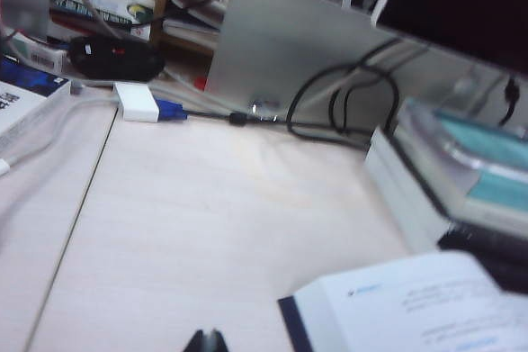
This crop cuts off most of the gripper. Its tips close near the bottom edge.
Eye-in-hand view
would 9.2 centimetres of forward travel leave the gripper short of the book at (423, 324)
Answer yes or no. Yes
how far left-right is the book at (423, 324) relative to the hand
Measure in centimeters. Positive means left. -12.5
